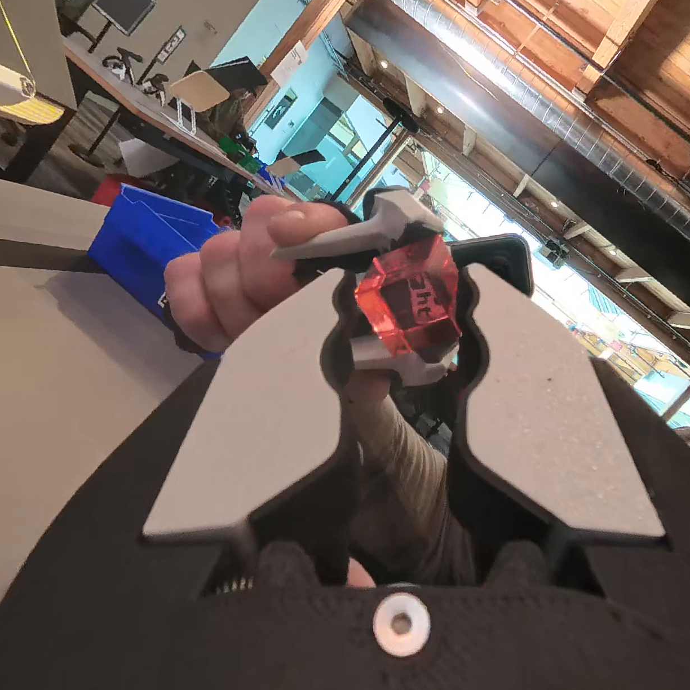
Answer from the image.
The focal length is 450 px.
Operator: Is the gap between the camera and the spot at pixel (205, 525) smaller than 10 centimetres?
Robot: Yep.
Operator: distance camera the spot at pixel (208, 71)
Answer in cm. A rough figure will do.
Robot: Around 246 centimetres.
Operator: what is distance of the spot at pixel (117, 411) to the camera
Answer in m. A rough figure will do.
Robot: Around 0.42 metres.
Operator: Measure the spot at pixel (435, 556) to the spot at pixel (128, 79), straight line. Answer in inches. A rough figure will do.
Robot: Around 121 inches.
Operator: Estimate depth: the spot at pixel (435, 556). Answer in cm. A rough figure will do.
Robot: Around 41 centimetres.
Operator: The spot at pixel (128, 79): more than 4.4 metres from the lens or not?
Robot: Nope.
